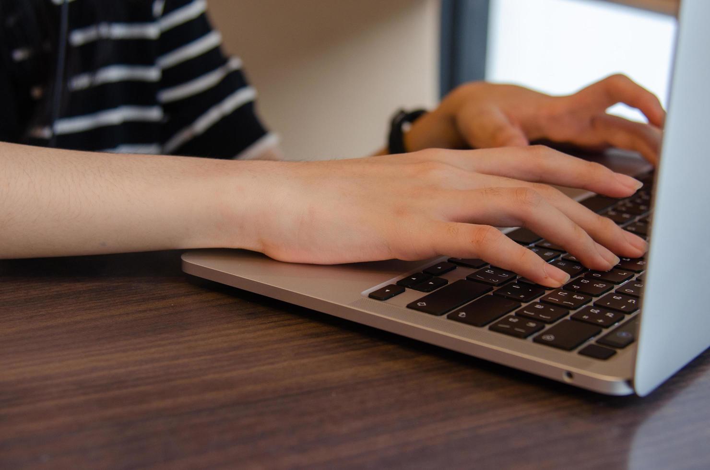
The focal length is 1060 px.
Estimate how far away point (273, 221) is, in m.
0.451
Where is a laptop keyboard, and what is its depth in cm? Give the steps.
Position in the image: (543, 307)
Opposite edges: (371, 297), (641, 277)
Span in pixels = sqrt((641 - 371)^2 + (297 - 277)^2) = 271 px
Real span ≈ 10.4 cm
Depth = focal length * real span / span in pixels = 1060 * 10.4 / 271 = 40.7 cm
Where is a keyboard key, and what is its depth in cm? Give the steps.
Position in the image: (449, 298)
Opposite edges: (407, 307), (489, 285)
Span in pixels = sqrt((489 - 407)^2 + (307 - 285)^2) = 85 px
Real span ≈ 3.3 cm
Depth = focal length * real span / span in pixels = 1060 * 3.3 / 85 = 41.2 cm
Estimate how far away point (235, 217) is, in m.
0.456
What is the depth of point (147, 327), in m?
0.413
